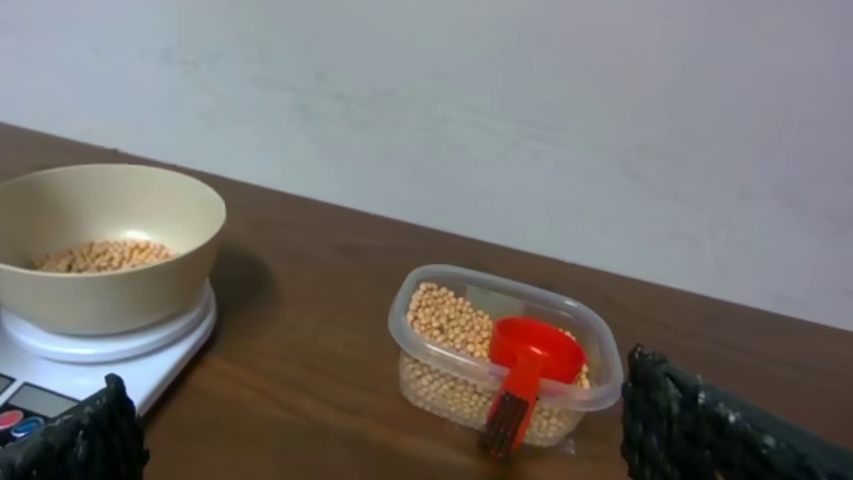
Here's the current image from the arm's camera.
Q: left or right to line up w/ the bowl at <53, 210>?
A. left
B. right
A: A
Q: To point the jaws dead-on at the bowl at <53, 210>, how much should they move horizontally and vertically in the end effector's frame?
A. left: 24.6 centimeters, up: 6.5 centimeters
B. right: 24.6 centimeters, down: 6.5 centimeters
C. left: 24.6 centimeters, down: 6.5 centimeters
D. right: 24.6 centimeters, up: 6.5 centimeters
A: C
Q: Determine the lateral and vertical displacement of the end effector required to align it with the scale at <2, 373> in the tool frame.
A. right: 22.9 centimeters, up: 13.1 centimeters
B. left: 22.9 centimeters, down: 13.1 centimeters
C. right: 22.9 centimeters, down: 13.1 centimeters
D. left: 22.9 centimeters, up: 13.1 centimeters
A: B
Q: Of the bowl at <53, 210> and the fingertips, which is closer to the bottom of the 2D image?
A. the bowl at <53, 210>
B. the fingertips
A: B
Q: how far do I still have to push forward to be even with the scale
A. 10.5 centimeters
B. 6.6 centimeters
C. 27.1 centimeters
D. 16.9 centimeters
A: D
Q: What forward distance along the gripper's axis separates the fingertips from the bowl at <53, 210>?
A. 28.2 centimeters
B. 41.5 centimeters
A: A
